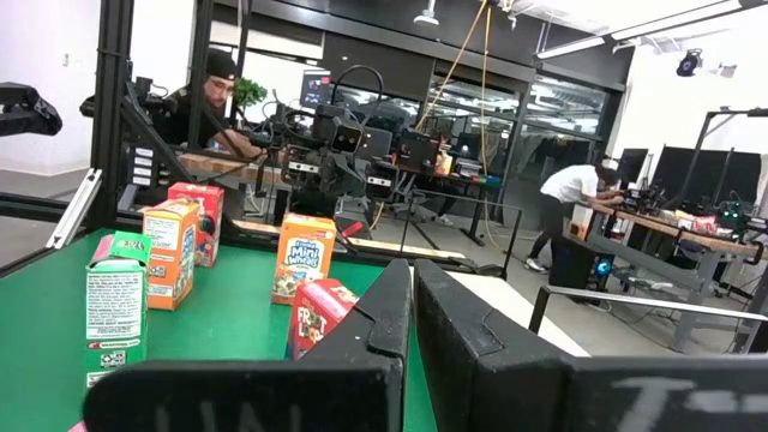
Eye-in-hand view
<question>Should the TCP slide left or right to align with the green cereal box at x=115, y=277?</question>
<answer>left</answer>
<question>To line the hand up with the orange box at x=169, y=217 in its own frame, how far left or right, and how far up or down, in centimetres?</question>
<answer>left by 25.1 and down by 10.4</answer>
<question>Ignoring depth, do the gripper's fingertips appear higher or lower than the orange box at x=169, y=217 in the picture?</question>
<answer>lower</answer>
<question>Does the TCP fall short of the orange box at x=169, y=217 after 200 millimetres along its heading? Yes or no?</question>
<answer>yes</answer>
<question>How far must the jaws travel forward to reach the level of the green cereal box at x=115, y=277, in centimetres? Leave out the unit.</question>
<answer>16.0</answer>
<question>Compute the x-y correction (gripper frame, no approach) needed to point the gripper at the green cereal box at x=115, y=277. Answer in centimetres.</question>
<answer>left by 21.1 and down by 9.2</answer>
